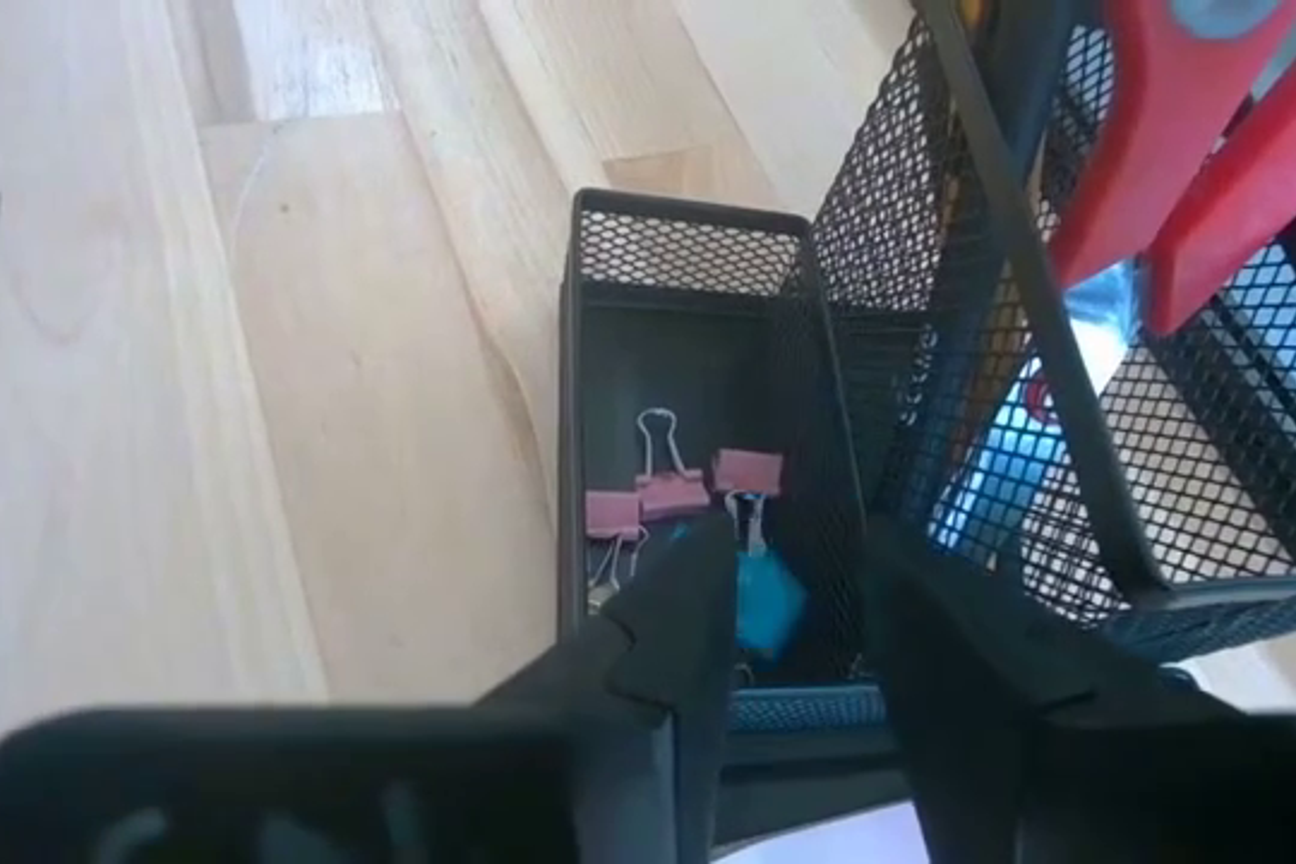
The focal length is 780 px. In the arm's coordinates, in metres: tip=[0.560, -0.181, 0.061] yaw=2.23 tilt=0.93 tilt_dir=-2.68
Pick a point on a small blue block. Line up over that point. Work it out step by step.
Small blue block: pixel (762, 598)
Spot straight below the gripper: (701, 679)
Offset right in the image ≈ 0.012 m
Offset up in the image ≈ 0.017 m
Image right, in the arm's axes = (cos(yaw), sin(yaw)) = (cos(2.23), sin(2.23)) = (-0.612, 0.790)
Image up, in the arm's axes = (-sin(yaw), cos(yaw)) = (-0.790, -0.612)
Move = offset right × image right + offset up × image up = 0.012 × (-0.612, 0.790) + 0.017 × (-0.790, -0.612) = (-0.021, -0.001) m
New position = tip + move = (0.560, -0.181) + (-0.021, -0.001) = (0.539, -0.182) m
Distance to move = √((-0.021)² + (-0.001)²) = 0.021 m
Lined up before the move (within 0.02 m)? 0.021 ≥ 0.02, so no
